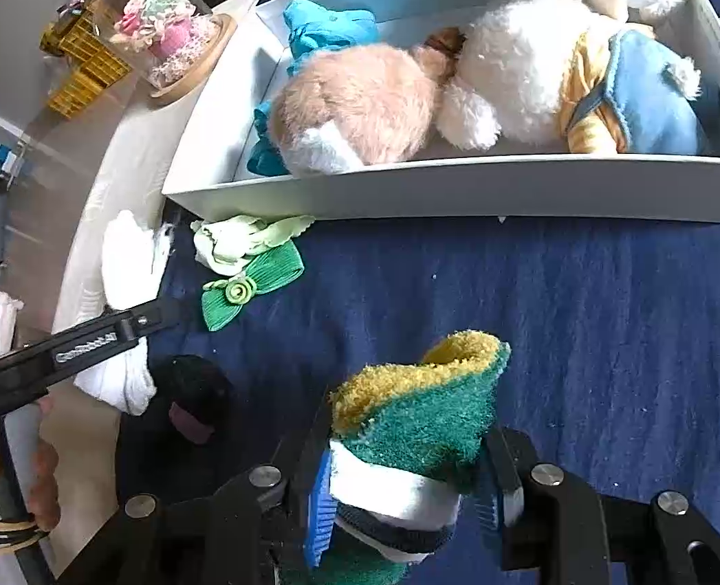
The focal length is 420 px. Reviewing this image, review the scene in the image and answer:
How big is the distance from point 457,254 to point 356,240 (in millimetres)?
54

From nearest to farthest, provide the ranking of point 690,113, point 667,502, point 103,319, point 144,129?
point 667,502, point 690,113, point 103,319, point 144,129

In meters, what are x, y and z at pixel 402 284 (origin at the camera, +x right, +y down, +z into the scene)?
(0.020, -0.004, 0.194)

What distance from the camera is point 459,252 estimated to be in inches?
7.35

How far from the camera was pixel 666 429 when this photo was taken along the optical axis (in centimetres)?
12.4

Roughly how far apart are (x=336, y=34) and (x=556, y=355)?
21.4 centimetres

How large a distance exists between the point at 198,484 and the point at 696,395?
25.3 centimetres

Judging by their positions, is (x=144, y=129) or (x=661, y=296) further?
(x=144, y=129)

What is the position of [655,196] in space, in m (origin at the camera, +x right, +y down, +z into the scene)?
(0.113, -0.037, 0.131)

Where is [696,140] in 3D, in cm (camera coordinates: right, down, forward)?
(12.8, -6.0, 11.7)

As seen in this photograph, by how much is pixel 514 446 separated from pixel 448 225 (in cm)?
12.4

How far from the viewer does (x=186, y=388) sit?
0.697 ft

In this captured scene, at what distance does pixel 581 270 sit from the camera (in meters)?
0.159

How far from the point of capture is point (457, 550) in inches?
5.81

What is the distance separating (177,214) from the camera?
293mm

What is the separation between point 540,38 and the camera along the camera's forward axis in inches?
5.12

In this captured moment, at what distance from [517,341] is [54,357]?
0.202m

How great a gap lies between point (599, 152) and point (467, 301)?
0.084 m

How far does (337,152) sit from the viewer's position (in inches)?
6.25

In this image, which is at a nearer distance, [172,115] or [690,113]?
[690,113]

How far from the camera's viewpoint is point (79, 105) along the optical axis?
1863mm

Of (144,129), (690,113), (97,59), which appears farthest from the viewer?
(97,59)

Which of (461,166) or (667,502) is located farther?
(461,166)
